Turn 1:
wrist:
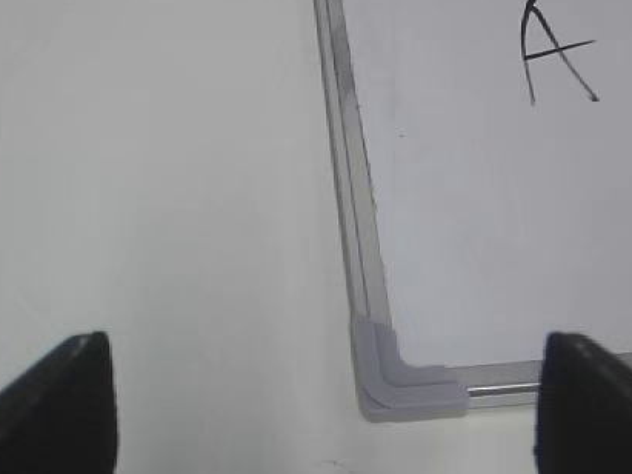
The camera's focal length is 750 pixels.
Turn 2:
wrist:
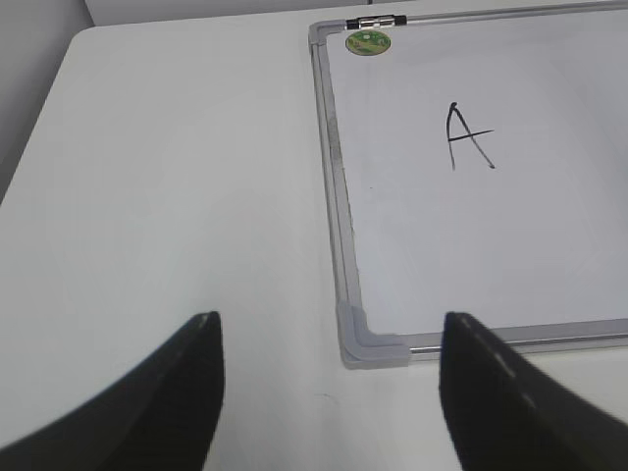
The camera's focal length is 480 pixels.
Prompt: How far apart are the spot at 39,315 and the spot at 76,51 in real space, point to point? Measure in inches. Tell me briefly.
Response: They're about 15.2 in apart.

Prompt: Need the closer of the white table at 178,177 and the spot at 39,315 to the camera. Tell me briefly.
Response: The spot at 39,315, I think.

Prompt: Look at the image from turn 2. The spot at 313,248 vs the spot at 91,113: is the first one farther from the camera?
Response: no

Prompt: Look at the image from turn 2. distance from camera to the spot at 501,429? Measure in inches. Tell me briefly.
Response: The spot at 501,429 sits about 3.3 in away.

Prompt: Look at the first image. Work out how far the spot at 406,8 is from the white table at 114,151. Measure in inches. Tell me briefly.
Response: The distance is about 8.6 in.

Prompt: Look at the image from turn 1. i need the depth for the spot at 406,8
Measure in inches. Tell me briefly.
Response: The spot at 406,8 sits about 20.2 in away.

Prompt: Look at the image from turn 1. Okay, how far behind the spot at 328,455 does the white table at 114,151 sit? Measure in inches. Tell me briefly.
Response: Around 4.4 in deeper.

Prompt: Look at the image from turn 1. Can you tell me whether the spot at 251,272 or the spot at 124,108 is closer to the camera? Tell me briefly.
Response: That's the spot at 251,272.

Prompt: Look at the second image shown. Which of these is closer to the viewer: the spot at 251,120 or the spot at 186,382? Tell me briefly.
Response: The closer one is the spot at 186,382.

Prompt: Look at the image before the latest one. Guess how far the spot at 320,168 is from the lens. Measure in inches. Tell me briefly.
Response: Its depth is about 17.4 in.

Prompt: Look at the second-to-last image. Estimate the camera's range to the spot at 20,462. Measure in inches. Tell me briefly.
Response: Roughly 3.5 in from the viewpoint.

